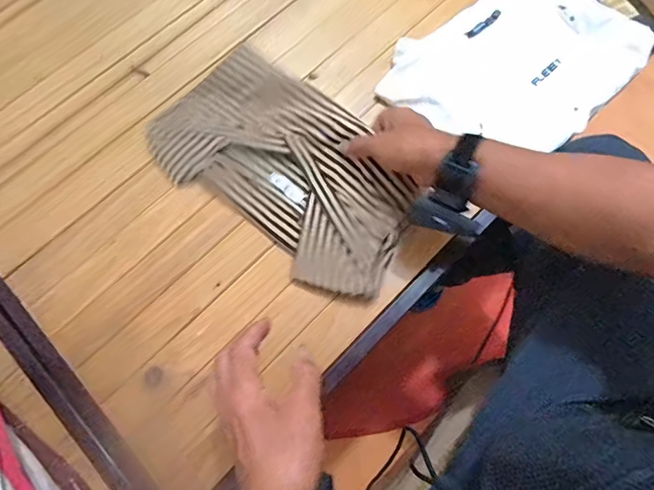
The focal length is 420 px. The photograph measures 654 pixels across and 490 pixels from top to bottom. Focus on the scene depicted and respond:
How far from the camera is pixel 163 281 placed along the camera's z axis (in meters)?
0.502

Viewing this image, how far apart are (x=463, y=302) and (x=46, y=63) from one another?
0.758 meters

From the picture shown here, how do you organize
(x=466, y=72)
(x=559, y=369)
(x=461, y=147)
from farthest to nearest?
(x=466, y=72), (x=559, y=369), (x=461, y=147)

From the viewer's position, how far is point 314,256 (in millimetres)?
483

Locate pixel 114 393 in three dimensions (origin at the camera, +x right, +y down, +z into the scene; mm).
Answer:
(-231, 161, 453)

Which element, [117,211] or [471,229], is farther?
[117,211]

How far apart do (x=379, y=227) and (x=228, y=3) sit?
0.469 m

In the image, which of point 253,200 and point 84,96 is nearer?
point 253,200

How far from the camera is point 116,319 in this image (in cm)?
47.7

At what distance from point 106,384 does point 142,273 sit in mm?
128

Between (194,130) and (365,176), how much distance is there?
0.744 feet

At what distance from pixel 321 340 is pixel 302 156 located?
222mm

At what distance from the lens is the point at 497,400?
1.564 ft

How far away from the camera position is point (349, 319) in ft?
1.567

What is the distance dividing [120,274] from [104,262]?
2.6cm

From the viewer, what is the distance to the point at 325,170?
0.507 m

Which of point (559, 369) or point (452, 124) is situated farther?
point (452, 124)

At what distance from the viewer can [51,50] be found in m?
0.599

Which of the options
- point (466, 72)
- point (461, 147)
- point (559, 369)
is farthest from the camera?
point (466, 72)

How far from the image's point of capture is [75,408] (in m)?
0.454

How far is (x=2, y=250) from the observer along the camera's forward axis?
0.503 m

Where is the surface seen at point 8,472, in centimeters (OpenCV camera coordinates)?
(-25.3, 18.1, 33.1)

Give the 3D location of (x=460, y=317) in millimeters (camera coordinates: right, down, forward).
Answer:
(242, 131, 755)
